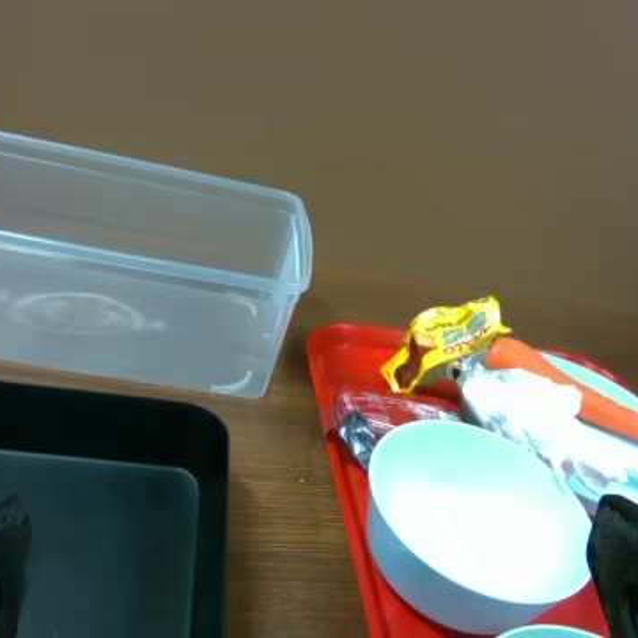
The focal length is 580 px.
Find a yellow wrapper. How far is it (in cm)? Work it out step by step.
Position in the image: (451, 334)
Endpoints: (385, 376), (495, 302)
Size in pixels = √((495 − 385)² + (376 − 302)²) = 133 px
Real size ≈ 9.7 cm
Depth = focal length × real size ÷ size in pixels = 580 × 9.7 ÷ 133 = 42.3 cm
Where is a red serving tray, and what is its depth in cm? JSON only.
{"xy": [353, 348], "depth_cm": 48.8}
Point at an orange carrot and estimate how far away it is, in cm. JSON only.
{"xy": [608, 415], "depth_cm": 45.5}
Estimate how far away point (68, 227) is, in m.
0.498
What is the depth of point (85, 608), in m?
0.246
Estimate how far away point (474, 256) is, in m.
0.660
